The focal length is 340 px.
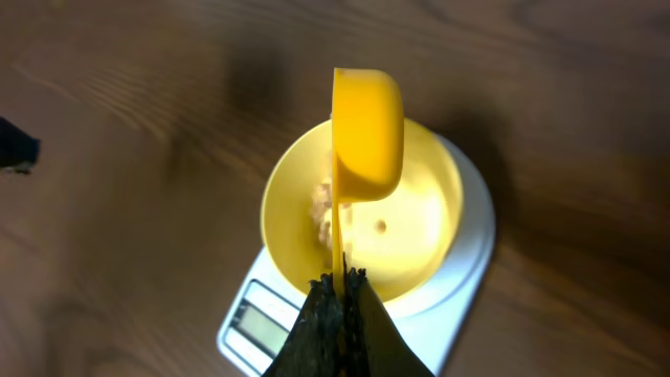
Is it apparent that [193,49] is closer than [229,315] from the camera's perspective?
No

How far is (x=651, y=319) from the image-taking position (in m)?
0.197

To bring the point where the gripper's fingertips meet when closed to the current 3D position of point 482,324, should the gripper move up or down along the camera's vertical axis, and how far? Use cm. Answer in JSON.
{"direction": "down", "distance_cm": 5.6}

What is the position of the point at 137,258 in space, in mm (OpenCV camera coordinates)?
(-196, 72, 341)

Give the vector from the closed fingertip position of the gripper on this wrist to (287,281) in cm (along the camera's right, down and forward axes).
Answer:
(-2.5, 1.8, 9.6)

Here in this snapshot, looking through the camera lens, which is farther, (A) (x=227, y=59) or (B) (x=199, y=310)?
(A) (x=227, y=59)

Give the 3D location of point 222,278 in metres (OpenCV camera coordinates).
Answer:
(-0.097, 0.081, 0.300)

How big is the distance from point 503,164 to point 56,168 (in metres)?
0.531

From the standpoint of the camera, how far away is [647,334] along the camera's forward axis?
196 millimetres

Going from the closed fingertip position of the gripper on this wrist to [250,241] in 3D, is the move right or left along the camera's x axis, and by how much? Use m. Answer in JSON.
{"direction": "left", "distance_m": 0.073}

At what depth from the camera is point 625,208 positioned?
222 millimetres

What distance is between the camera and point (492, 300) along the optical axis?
22.7 centimetres

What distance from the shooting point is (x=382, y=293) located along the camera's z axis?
193 millimetres

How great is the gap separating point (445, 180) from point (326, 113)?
0.561ft

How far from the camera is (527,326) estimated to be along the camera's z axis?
215mm

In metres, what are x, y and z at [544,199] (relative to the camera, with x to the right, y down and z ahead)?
(0.152, 0.009, 0.240)

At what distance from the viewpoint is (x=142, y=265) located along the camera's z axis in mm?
335

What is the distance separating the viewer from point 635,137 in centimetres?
23.7

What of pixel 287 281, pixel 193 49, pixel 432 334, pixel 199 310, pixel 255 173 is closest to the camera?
pixel 287 281

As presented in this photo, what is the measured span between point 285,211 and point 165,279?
172 mm

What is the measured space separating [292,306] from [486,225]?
144 mm

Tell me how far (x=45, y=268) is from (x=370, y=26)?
0.448 metres

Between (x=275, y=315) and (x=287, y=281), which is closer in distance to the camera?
(x=287, y=281)

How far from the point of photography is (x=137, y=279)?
0.331 metres

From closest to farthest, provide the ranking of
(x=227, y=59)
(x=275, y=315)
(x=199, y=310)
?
(x=275, y=315) < (x=199, y=310) < (x=227, y=59)

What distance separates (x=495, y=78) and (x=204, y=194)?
292 millimetres

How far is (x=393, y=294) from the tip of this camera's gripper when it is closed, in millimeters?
99
